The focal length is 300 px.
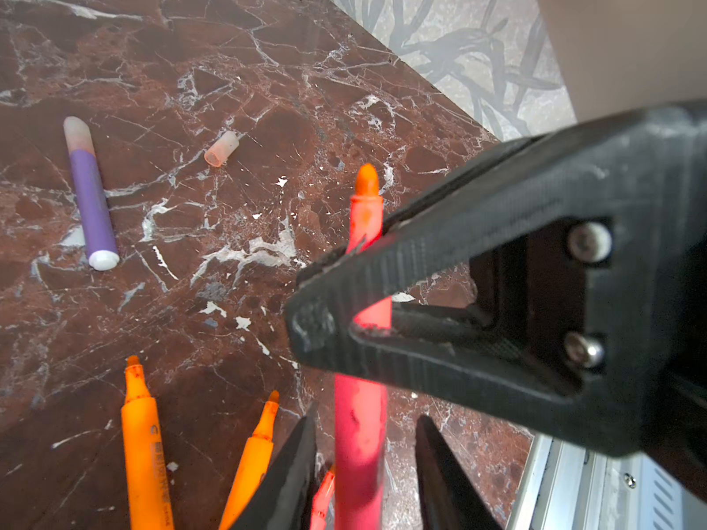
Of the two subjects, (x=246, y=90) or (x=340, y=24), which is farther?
(x=340, y=24)

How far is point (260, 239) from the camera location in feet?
0.842

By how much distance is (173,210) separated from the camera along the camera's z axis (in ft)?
0.809

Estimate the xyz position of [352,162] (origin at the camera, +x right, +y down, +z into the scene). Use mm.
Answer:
(0, -113, 351)

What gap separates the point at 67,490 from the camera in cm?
15.0

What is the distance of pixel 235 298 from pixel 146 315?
0.054 meters

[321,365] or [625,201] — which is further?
[321,365]

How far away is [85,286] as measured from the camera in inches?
7.82

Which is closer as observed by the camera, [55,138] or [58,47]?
[55,138]

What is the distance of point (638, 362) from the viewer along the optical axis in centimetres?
5.8

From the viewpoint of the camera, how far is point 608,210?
5.1cm

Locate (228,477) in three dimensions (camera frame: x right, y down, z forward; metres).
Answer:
(-0.069, 0.111, 0.169)

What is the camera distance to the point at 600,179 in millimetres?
51

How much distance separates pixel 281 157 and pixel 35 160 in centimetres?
18.7

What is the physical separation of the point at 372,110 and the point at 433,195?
0.397 m

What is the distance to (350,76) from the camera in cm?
46.2

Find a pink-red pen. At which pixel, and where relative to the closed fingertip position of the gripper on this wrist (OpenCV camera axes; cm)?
(363, 440), offset (0.0, -0.7, -1.5)

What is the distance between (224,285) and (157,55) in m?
0.287
